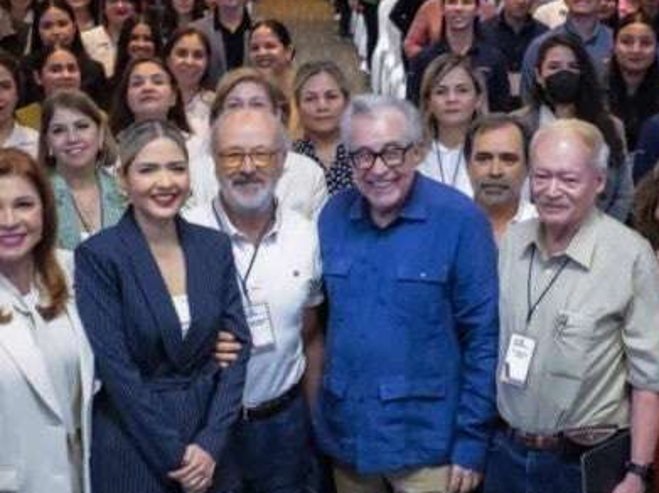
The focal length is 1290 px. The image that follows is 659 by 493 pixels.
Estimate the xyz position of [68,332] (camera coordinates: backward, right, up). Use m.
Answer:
(-2.97, -0.60, -0.20)

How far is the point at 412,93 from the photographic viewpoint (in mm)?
6556

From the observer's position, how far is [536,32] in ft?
24.2

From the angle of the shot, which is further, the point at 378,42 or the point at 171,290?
the point at 378,42

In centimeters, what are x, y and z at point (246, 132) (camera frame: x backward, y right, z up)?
(-321, -20, 28)

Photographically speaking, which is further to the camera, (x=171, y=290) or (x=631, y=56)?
(x=631, y=56)

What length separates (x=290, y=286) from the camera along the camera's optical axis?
3219mm

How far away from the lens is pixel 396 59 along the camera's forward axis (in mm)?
8656

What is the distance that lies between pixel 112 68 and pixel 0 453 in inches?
158

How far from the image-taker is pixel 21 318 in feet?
9.61

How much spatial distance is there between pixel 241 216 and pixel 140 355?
474mm

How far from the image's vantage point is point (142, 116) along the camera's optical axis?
4.95m

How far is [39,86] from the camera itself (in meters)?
5.88

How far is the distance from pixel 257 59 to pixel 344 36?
8800 mm

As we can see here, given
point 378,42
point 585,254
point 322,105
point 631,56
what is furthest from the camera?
point 378,42

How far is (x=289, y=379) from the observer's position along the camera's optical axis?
3.24m

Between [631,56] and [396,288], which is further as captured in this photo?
[631,56]

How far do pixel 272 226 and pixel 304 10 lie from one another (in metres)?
14.1

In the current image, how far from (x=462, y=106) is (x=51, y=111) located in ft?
4.60

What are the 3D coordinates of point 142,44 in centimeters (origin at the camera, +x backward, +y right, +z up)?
(-619, -89, 96)

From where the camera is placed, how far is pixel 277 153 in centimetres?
328

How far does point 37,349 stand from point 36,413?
0.14m

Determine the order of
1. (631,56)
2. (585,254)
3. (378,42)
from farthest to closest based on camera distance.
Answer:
(378,42)
(631,56)
(585,254)
